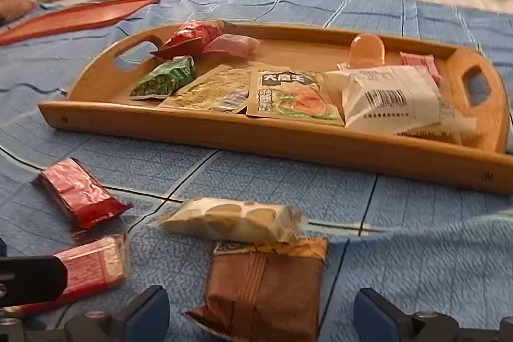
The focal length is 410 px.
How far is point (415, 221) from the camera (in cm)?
21.1
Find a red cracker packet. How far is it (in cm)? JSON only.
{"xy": [92, 268], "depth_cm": 17.7}
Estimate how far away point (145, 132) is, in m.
0.290
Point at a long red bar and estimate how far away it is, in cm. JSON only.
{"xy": [79, 194], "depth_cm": 21.5}
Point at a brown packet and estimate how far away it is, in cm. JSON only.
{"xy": [264, 296], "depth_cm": 15.8}
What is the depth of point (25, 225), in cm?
21.7
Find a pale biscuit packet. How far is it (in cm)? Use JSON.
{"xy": [229, 219], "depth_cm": 18.5}
